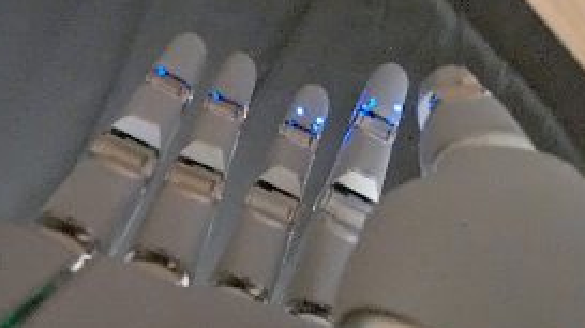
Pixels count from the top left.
closer: pixel <301, 20> or pixel <31, 43>: pixel <31, 43>
pixel <50, 116> observed depth (inches): 12.5
more remote of pixel <333, 56> and pixel <118, 48>: pixel <333, 56>
distance camera to pixel <101, 71> (inches): 12.5
